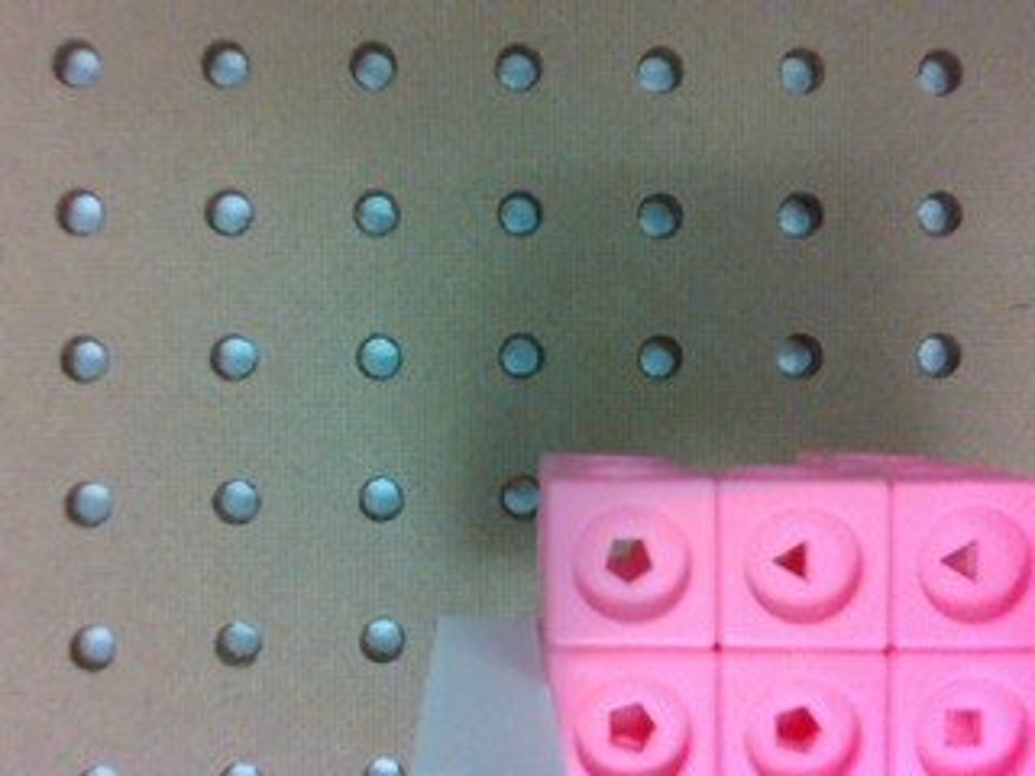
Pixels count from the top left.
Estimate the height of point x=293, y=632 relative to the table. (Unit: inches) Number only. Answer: 0.0
